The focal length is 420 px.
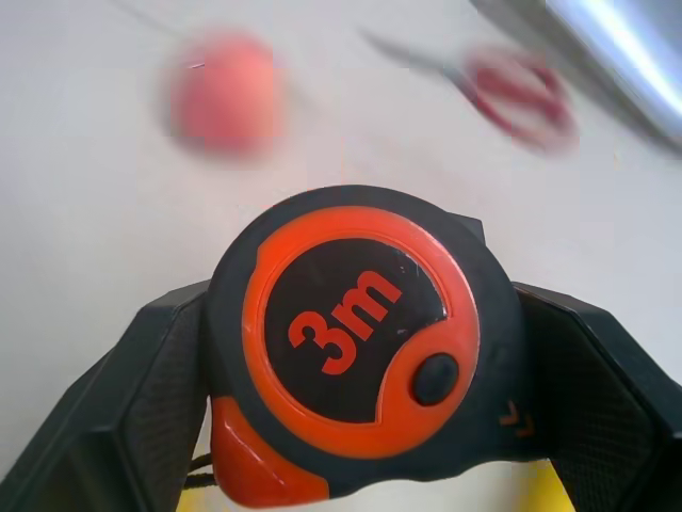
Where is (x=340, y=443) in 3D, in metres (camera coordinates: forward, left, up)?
(0.071, -0.001, -0.032)

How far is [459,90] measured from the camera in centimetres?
35.9

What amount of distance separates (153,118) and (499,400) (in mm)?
251

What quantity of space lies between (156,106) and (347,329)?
239mm

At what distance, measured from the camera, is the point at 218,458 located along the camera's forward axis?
7.3cm

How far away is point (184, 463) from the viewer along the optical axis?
7.2 centimetres

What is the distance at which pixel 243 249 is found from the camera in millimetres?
80

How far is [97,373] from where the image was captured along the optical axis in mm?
60

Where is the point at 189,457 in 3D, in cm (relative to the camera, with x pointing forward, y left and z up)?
(7.5, 2.6, -3.6)

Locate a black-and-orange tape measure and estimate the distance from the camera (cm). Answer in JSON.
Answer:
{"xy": [357, 339], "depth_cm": 7.4}

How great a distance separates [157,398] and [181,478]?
1.9 centimetres

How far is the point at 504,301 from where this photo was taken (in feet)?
0.259

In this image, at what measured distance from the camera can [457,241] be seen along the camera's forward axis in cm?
8.1

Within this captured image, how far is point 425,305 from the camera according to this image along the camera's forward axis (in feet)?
0.248
